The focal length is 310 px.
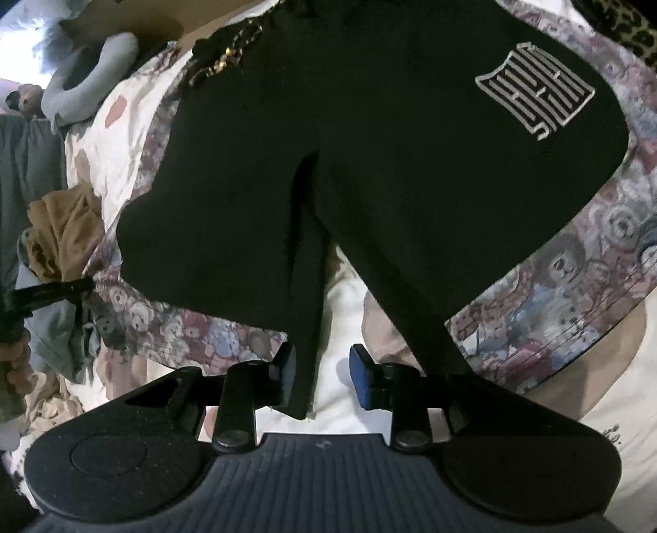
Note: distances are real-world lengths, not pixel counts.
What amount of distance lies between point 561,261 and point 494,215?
5.7 cm

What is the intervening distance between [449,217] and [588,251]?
0.103 m

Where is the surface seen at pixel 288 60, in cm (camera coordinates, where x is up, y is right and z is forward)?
(24.5, -4.2, 27.5)

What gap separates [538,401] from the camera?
6.11 inches

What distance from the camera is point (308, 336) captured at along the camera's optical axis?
0.732ft

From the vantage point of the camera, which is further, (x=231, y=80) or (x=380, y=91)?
(x=231, y=80)

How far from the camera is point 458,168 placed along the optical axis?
19.3 cm

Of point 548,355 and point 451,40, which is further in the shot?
point 451,40

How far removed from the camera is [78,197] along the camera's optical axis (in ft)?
1.502

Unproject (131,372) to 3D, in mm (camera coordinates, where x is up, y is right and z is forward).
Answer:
(-129, -274, 354)

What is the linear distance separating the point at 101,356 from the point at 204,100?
44.4 cm

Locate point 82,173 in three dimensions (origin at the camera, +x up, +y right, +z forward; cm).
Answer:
(24.7, -55.9, 50.4)

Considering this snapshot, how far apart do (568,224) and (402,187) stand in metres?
0.123

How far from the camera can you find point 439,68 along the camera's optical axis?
0.672 ft

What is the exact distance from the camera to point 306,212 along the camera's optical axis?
23.2 centimetres

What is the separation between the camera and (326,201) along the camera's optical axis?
22.3 centimetres

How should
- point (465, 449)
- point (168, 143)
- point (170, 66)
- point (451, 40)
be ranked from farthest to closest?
point (170, 66), point (168, 143), point (451, 40), point (465, 449)

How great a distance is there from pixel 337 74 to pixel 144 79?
509 mm

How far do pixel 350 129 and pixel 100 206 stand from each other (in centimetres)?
50.1

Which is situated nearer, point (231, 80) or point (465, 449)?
point (465, 449)

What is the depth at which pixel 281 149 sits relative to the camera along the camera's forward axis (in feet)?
0.849

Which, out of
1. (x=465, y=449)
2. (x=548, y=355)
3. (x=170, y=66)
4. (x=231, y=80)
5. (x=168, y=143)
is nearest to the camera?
(x=465, y=449)

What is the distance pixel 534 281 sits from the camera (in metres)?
0.164
